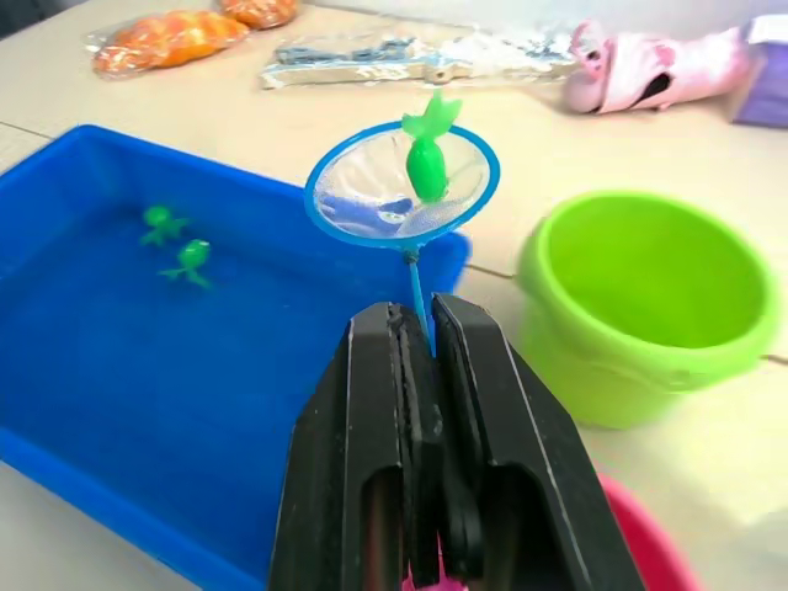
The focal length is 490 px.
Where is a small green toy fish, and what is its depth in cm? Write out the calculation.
Location: (192, 257)
Edges: (185, 275), (195, 239)
Span in pixels = sqrt((195 - 185)^2 + (275 - 239)^2) = 37 px
Physical span ≈ 2.6 cm
Depth = focal length * physical span / span in pixels = 490 * 2.6 / 37 = 34.4 cm
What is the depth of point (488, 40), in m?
0.567
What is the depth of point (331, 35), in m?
0.628
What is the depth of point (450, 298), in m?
0.086
